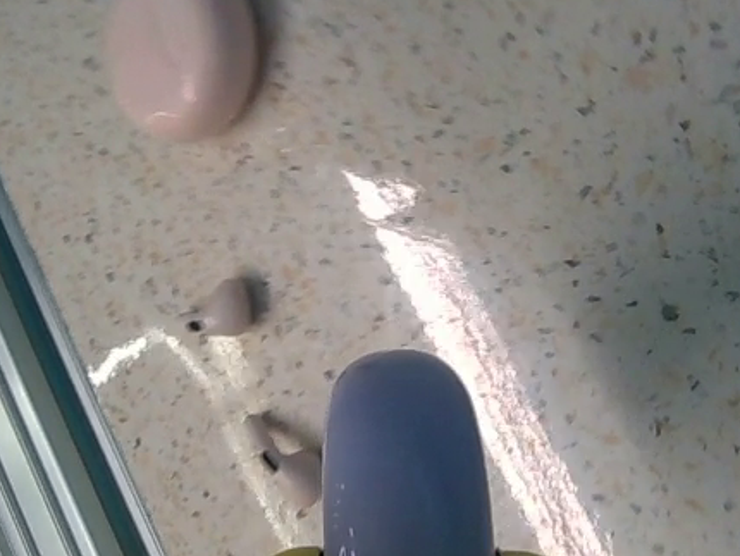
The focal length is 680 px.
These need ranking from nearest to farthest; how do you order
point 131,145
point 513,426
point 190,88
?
point 513,426, point 190,88, point 131,145

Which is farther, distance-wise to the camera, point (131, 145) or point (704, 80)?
point (131, 145)

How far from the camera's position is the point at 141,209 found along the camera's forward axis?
223mm

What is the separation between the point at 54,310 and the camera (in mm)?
265

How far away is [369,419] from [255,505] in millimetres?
145

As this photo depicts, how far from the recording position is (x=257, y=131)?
0.193m

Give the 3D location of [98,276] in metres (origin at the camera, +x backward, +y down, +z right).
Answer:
(-0.239, 0.000, -0.094)

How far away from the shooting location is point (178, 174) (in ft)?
0.697

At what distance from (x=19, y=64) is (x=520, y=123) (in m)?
0.194

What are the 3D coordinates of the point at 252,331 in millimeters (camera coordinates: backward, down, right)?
(-200, 16, -35)

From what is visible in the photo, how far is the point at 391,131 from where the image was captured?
16.9 centimetres

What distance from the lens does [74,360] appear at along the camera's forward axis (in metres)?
0.259

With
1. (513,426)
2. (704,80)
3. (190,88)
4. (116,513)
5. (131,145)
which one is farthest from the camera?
(116,513)

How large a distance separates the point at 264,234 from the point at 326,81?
0.045m

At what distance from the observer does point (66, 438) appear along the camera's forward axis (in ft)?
0.889

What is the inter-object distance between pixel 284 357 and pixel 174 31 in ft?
0.297

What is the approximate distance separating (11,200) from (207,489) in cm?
14.2

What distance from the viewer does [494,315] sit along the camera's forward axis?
157 mm

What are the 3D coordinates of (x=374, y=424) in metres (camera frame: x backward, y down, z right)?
(-0.076, 0.017, 0.001)

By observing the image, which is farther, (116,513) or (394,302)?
(116,513)

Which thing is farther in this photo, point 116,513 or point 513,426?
point 116,513

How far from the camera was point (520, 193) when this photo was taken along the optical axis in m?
0.152
